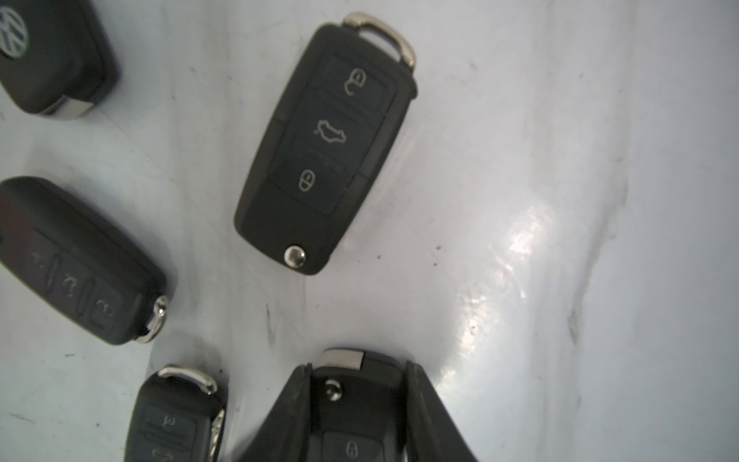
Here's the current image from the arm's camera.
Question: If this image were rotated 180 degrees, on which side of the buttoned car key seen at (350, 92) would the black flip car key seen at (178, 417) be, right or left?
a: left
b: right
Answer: b: right

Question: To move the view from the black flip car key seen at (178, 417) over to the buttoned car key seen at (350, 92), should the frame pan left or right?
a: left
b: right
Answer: b: right

